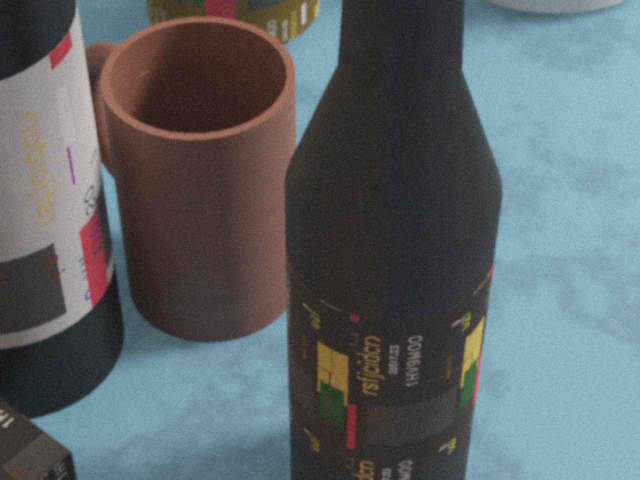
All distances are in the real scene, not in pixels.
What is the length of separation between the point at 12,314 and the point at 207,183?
0.077 m

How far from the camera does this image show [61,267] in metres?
0.459

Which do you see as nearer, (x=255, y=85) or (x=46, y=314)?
(x=46, y=314)

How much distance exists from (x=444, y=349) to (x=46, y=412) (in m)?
0.172

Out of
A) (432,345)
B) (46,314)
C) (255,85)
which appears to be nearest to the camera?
(432,345)

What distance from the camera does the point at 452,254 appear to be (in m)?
0.368

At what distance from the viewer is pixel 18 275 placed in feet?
1.477

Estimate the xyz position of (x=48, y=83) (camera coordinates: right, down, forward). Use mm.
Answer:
(-80, -46, 411)

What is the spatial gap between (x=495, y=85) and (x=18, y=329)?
0.865 feet

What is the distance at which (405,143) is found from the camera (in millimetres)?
350

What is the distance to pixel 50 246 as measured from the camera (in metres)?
0.450

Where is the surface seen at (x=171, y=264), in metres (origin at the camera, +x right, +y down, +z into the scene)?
(-0.053, 0.009, 0.499)

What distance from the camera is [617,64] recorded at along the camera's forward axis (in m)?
0.643

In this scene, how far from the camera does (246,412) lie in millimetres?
503

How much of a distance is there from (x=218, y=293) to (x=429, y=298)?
0.478 ft

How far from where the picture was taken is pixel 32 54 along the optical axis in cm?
40.0

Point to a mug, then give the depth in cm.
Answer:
(201, 183), 46.8 cm

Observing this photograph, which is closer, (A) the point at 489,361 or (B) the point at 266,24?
(A) the point at 489,361
